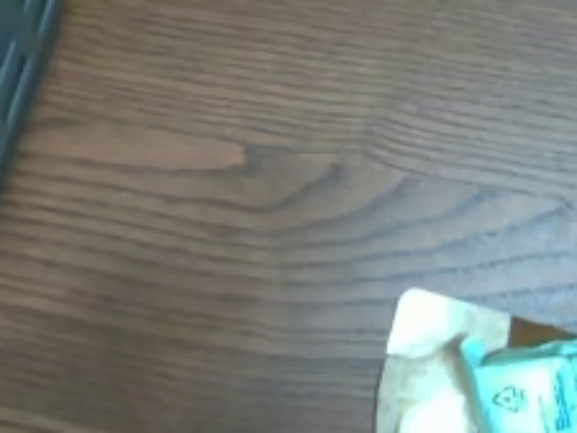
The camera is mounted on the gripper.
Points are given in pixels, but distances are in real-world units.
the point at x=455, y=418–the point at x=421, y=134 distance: 11.4cm
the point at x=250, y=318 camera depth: 33.8cm
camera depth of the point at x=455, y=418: 30.8cm
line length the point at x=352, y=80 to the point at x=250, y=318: 10.8cm
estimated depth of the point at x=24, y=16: 31.2cm
